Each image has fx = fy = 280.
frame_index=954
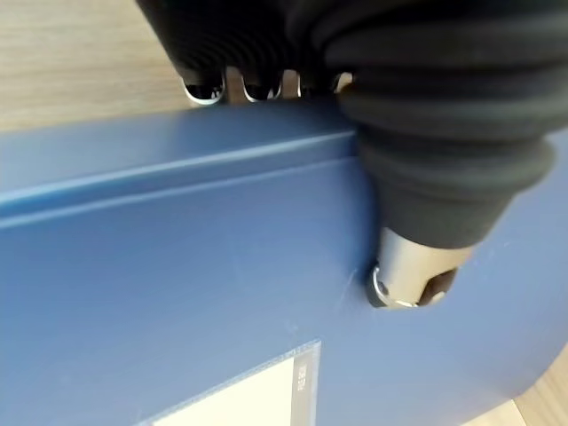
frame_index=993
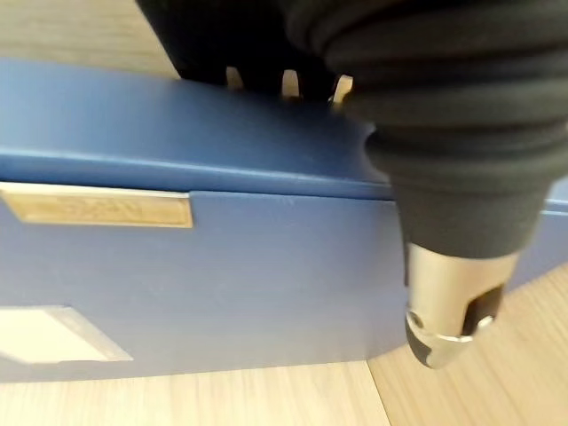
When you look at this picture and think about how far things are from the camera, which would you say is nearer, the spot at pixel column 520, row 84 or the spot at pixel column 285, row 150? spot at pixel column 520, row 84
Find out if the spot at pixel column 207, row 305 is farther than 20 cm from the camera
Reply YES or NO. NO
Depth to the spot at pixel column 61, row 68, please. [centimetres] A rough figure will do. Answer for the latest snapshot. 8
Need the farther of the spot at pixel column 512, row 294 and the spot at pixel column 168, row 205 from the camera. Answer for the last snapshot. spot at pixel column 512, row 294
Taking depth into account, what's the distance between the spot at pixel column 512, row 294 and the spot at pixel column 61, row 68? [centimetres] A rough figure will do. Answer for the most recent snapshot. 20
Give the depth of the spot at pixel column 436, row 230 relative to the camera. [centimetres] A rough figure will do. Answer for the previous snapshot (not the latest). 7
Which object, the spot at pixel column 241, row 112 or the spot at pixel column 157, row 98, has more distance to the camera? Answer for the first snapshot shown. spot at pixel column 157, row 98
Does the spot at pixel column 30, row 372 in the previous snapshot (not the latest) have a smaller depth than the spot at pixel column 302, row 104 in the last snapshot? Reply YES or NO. YES
